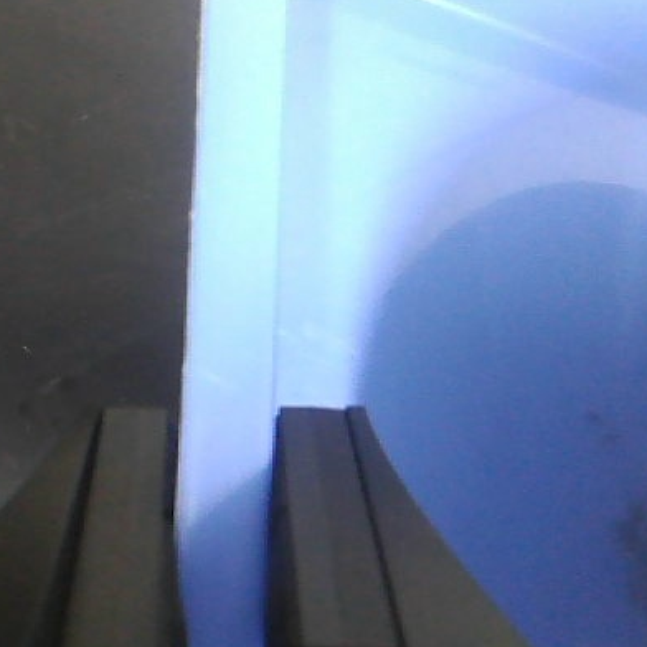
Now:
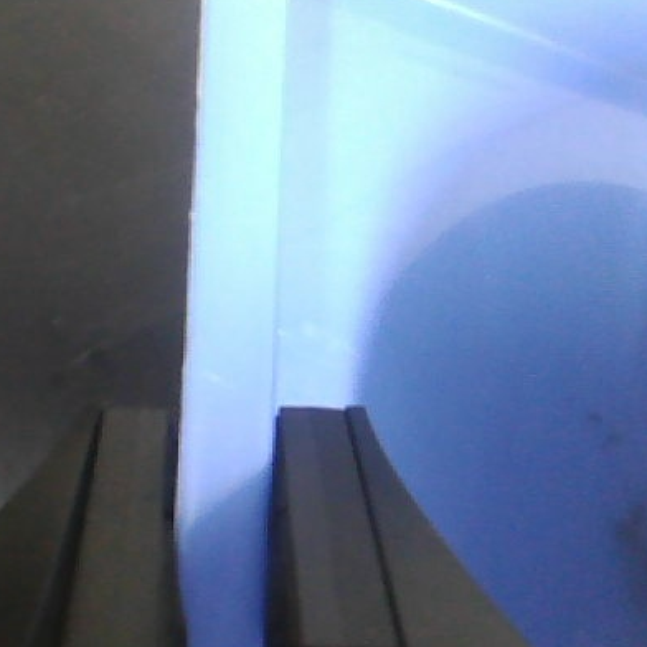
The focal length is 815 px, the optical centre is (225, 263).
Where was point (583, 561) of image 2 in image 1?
[583, 558]
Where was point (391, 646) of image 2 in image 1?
on the gripper
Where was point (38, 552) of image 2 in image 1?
on the gripper
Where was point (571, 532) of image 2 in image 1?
[572, 528]
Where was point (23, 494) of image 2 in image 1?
on the gripper
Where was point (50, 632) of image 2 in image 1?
on the gripper
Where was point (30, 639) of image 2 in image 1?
on the gripper
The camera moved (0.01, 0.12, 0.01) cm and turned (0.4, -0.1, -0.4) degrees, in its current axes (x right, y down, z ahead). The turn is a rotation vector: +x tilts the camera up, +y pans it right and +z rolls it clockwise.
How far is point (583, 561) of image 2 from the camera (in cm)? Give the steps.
Match in image 1: (583, 558)
Lens distortion: small
With the camera's turn undone = (583, 558) rotated by (-0.4, 0.1, 0.4) degrees = (584, 567)
Parallax in y = 567 − 561 = 6 px, too small to triangulate
Depth ≈ 19.5 cm
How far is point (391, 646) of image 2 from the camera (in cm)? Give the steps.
Match in image 1: it moves with the camera, so can't triangulate
Depth ≈ 6.9 cm
